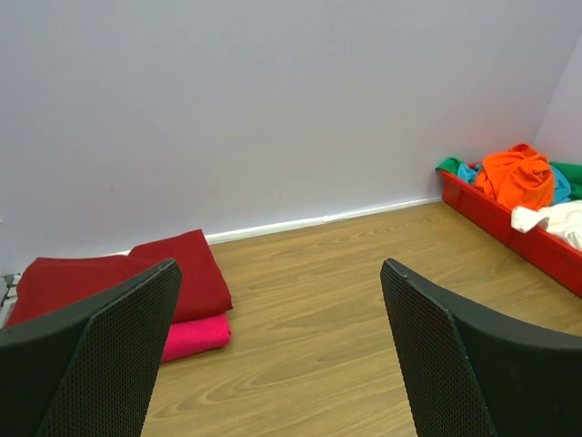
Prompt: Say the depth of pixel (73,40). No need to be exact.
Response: 49 cm

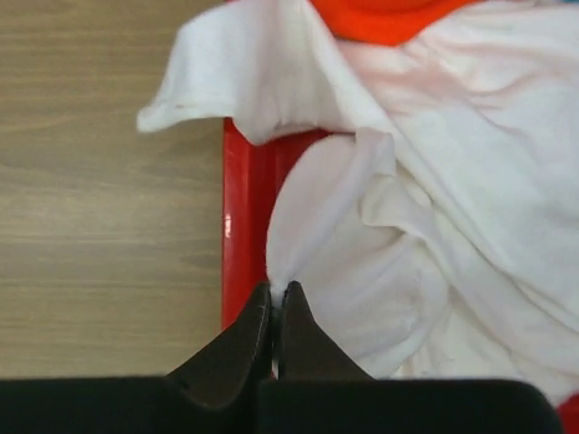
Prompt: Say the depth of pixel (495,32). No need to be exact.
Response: 26 cm

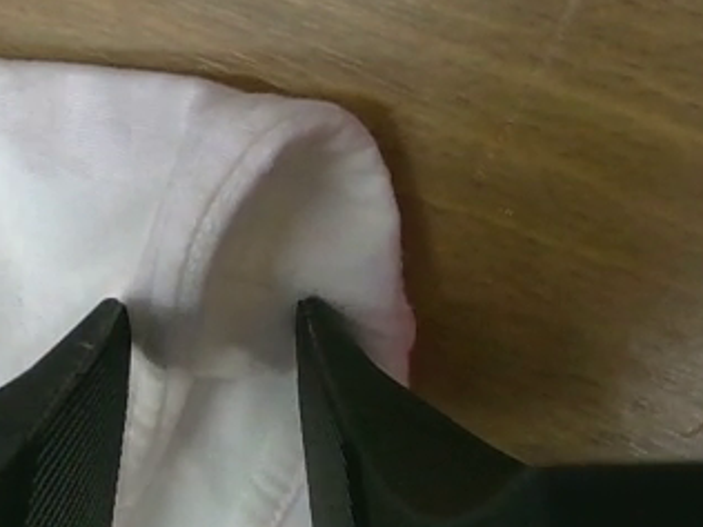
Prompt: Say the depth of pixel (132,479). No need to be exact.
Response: 17 cm

